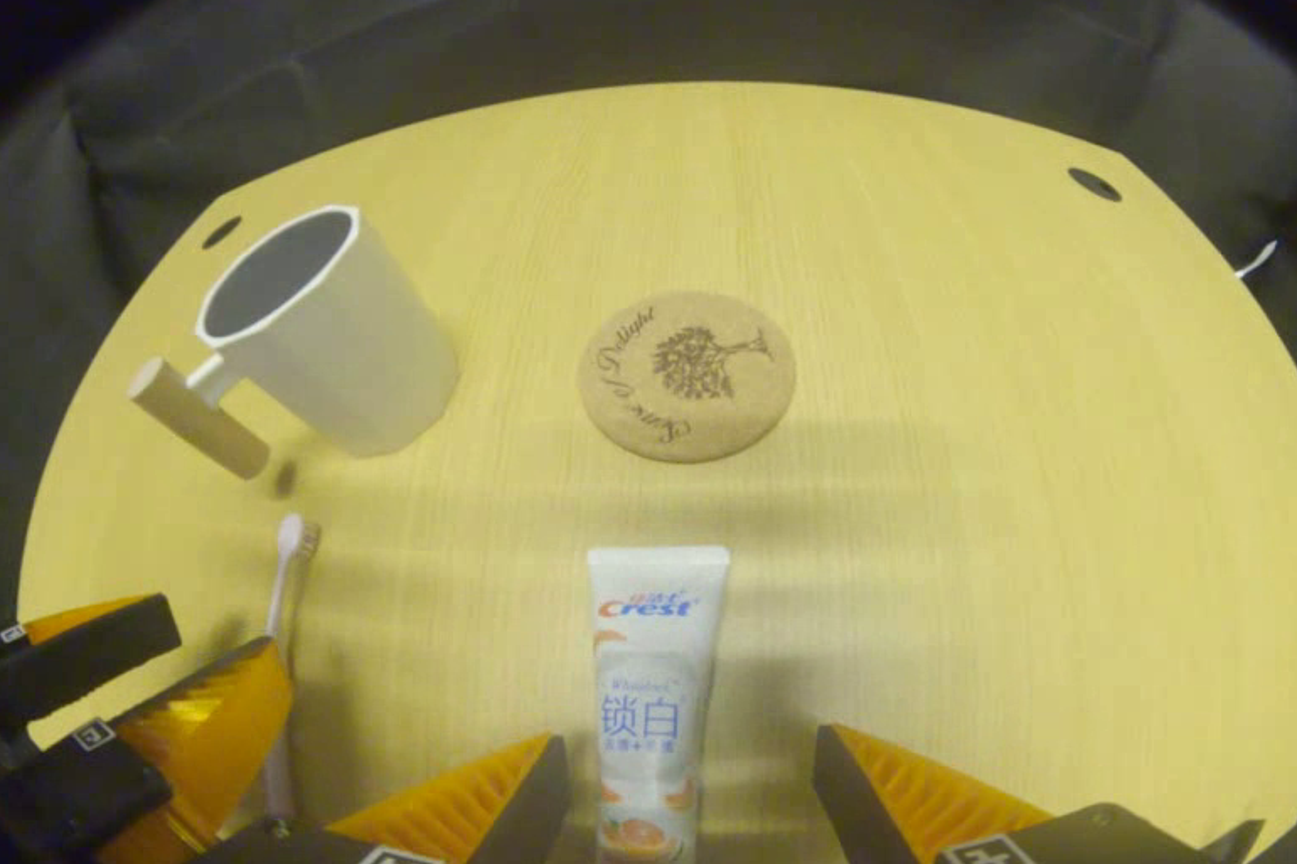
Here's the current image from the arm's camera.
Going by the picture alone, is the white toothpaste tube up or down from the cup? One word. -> down
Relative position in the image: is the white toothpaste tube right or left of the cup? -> right
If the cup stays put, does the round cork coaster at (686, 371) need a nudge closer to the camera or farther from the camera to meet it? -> closer
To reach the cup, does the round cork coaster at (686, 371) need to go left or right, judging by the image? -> left
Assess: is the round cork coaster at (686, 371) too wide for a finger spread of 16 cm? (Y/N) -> N
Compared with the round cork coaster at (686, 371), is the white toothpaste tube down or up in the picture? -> down
